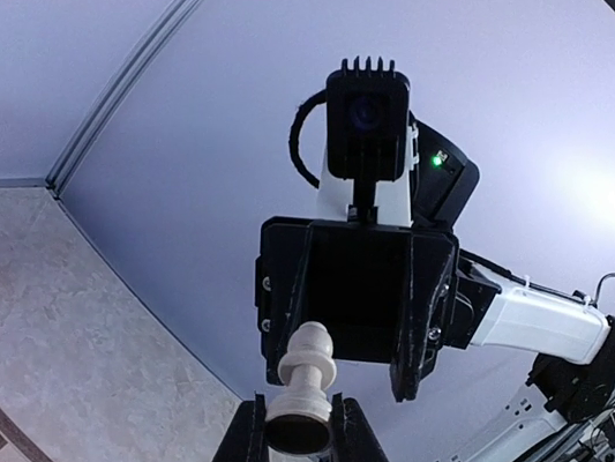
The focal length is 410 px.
- Estimate, in the real 3D scene, the distance from pixel (x=282, y=235) to pixel (x=171, y=338).
- The real-world distance between pixel (x=282, y=235) and pixel (x=171, y=338) is approximately 18.8 inches.
- Could you tell me how far apart pixel (x=115, y=411) and pixel (x=470, y=208) really are?
- Measured in 3D, the distance from pixel (x=115, y=411) to pixel (x=470, y=208) is 22.0 inches.
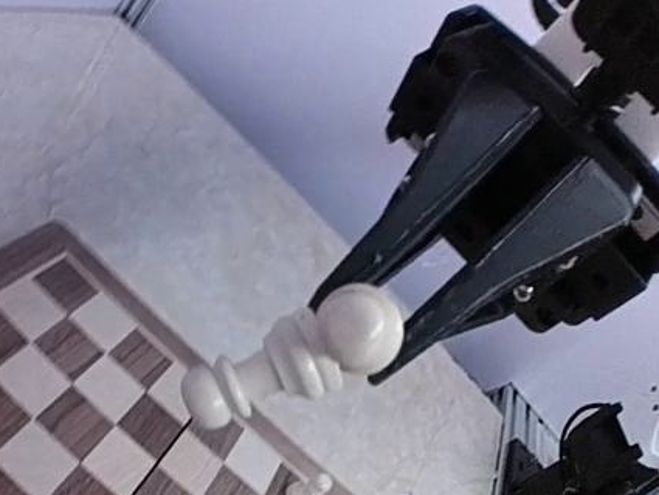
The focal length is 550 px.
- Estimate, in the real 3D scene, the distance from pixel (x=599, y=141) to pixel (x=310, y=443).
- The real-world distance between pixel (x=599, y=141) and pixel (x=310, y=443) is approximately 11.7 inches.
- Could you tell me how far apart pixel (x=326, y=326) and pixel (x=211, y=356) really are?
- Measured in 3D, the distance from pixel (x=326, y=326) to pixel (x=211, y=356) is 11.1 inches.
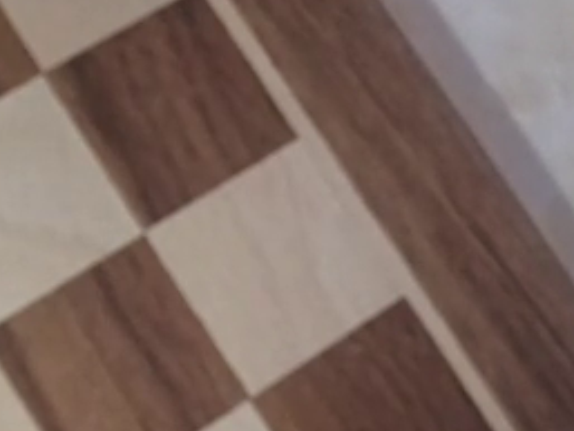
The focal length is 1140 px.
- Estimate, in the real 3D scene, the distance from pixel (x=356, y=152) to pixel (x=130, y=132).
- The real-world distance between pixel (x=356, y=152) and pixel (x=130, y=132) is approximately 1.4 inches.
- Could you tell me how far apart pixel (x=168, y=85) and pixel (x=59, y=298) really are?
- Measured in 3D, the distance from pixel (x=168, y=85) to pixel (x=59, y=298) is 1.5 inches.
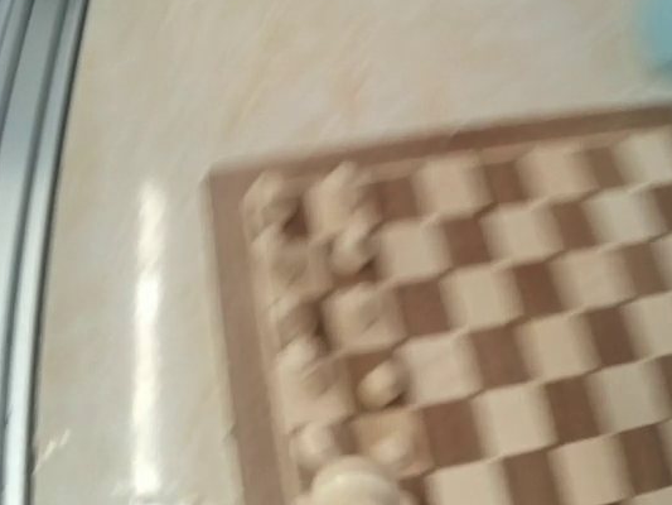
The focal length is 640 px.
- Estimate, in the real 3D scene, the distance from pixel (x=218, y=159) to pixel (x=600, y=275).
- The real-world distance between pixel (x=218, y=159) and pixel (x=600, y=275) is approximately 8.7 inches.
- Could you tell me how far apart pixel (x=293, y=174) and pixel (x=310, y=207) really are?
- Measured in 3D, the distance from pixel (x=293, y=174) to pixel (x=310, y=207) is 0.9 inches.
